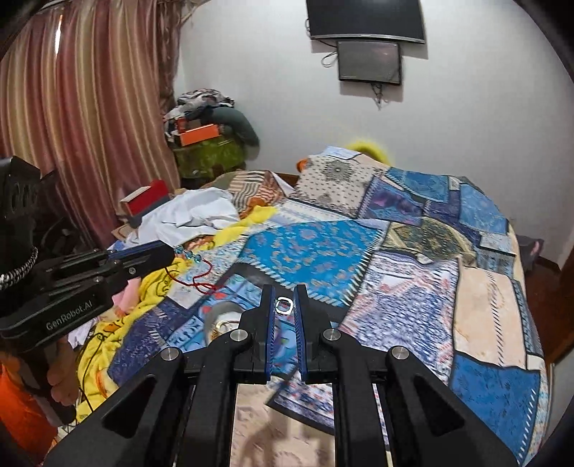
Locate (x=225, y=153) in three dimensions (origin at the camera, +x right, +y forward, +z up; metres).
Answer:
(-0.421, 1.605, 0.656)

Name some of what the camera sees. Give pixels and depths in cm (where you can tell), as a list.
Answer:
- striped curtain (72, 126)
- red box (145, 199): 105.7 cm
- necklace (196, 269)
- small silver ring (283, 306)
- patchwork bedspread (413, 273): 31.5 cm

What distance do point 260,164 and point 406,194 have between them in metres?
1.444

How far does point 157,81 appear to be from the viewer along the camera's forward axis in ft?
4.459

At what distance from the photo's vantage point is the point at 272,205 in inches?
41.83

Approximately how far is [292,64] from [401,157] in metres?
0.997

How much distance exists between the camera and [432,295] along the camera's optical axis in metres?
0.240

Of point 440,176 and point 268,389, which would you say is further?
point 440,176

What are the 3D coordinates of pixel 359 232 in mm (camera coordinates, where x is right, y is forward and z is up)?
(178, 473, 11)

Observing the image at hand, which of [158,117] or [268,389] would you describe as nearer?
[268,389]

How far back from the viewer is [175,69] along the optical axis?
4.970 ft

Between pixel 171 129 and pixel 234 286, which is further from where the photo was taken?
pixel 171 129

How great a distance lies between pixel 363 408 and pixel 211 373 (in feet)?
0.153

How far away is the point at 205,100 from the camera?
4.612ft

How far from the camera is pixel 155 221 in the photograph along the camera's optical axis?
80.4cm

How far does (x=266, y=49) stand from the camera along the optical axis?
47.69 inches

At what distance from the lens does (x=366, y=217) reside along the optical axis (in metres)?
0.605

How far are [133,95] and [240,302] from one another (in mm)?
1910
